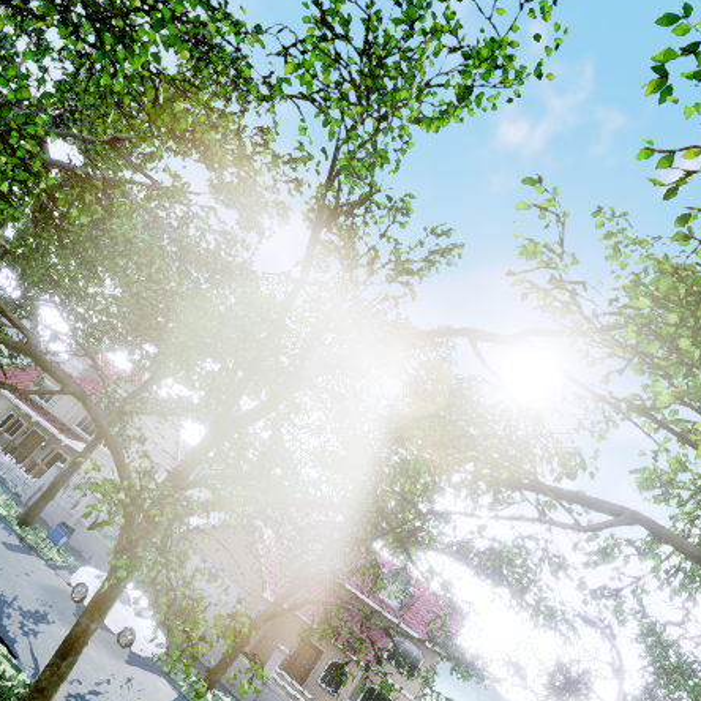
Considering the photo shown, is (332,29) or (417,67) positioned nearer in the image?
(417,67)

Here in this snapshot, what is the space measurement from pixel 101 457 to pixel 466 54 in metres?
36.1

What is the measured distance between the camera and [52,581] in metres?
19.7

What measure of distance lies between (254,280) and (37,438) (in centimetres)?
2471

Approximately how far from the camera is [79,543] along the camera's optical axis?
25973mm

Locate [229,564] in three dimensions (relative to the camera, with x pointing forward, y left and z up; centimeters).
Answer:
(2825, 669, -1216)

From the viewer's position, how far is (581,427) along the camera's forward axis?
10.0 meters

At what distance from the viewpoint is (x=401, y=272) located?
7.36 m

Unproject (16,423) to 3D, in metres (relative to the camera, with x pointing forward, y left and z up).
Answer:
(36.69, 23.00, -5.30)

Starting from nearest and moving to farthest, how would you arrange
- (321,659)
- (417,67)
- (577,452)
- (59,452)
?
(417,67) < (577,452) < (321,659) < (59,452)

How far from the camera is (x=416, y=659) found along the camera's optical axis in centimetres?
2892

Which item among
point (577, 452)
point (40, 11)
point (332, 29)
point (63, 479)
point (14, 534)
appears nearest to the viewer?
point (40, 11)

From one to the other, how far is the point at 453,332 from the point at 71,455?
3264cm

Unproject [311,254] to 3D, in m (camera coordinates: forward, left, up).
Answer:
(9.17, 0.64, 1.65)

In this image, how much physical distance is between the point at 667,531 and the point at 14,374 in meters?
46.1

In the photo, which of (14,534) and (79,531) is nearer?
(14,534)

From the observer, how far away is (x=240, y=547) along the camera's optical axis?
94.1ft

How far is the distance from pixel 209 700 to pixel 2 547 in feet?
31.8

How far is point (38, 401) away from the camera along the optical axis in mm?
37407

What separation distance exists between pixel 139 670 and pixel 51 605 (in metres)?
3.71

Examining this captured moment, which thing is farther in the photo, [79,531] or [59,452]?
[59,452]

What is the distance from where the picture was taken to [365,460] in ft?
32.1

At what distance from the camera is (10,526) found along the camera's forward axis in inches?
889
